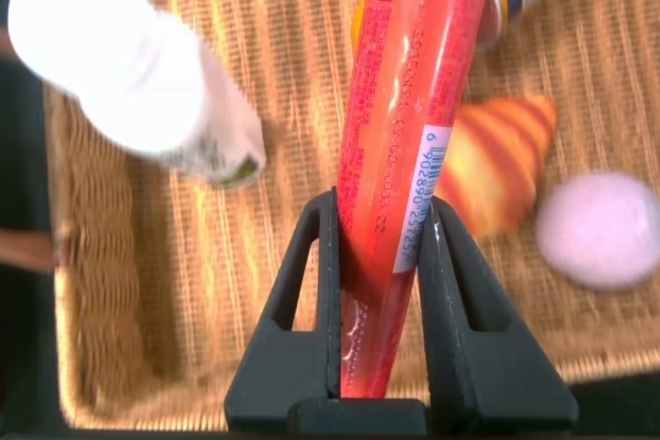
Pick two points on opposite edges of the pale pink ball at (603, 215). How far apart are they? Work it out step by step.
Physical span ≈ 6.7 cm
Endpoints: (603, 172), (603, 290)
Apparent span = 290 - 172 = 118 px
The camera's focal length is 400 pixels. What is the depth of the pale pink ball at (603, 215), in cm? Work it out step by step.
Depth = focal length × physical span / apparent span = 400 × 6.7 / 118 = 22.7 cm
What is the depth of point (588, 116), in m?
0.27
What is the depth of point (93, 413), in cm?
19.3
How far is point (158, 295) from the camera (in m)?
0.26
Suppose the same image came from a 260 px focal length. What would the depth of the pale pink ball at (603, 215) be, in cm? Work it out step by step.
Depth = focal length × physical span / apparent span = 260 × 6.7 / 118 = 14.8 cm
